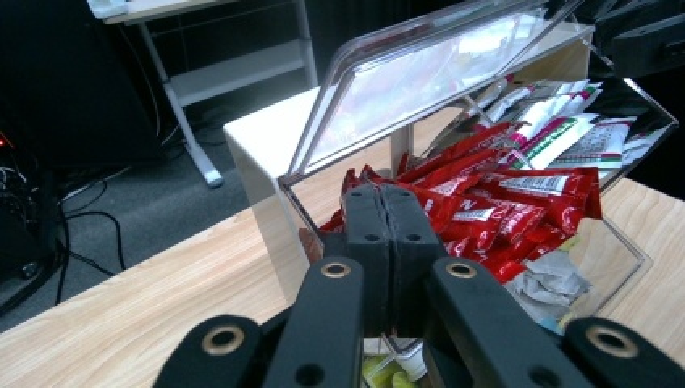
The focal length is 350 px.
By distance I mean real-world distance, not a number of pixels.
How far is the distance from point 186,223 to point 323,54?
1.327 m

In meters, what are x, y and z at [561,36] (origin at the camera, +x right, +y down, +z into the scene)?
(0.150, -0.109, 0.239)

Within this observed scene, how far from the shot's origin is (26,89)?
4.576 feet

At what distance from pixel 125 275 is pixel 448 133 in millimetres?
427

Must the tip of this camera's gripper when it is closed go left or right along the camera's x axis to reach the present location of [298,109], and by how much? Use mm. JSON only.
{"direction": "left", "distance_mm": 35}

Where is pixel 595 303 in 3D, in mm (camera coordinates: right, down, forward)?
(207, 89, 285)

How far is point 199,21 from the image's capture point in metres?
1.702

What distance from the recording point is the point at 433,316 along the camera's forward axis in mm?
73

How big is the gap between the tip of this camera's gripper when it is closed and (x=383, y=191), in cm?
1.1

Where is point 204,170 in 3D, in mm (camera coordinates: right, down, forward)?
(-649, -112, 1642)

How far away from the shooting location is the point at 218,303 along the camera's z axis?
0.399 metres

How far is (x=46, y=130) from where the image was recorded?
1522 mm

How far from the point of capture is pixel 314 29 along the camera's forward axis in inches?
80.69

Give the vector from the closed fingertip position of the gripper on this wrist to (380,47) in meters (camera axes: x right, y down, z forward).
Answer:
(0.000, -0.044, -0.027)

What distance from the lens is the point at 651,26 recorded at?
17.7cm

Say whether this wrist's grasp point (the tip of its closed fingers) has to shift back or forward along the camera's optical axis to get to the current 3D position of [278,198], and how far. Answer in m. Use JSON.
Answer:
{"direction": "forward", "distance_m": 0.048}

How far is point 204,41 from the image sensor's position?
1778 millimetres

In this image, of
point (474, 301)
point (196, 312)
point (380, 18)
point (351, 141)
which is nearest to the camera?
point (474, 301)

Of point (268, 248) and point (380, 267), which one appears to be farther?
point (268, 248)

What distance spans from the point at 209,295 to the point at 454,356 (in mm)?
393

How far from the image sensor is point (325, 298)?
0.063 meters

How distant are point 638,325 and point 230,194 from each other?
4.759 ft

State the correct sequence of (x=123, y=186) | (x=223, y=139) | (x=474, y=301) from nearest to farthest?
(x=474, y=301) → (x=123, y=186) → (x=223, y=139)

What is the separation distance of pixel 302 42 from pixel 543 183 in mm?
1899

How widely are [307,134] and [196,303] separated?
360mm

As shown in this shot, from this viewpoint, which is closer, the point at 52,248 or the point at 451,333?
the point at 451,333

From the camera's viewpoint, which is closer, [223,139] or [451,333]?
[451,333]
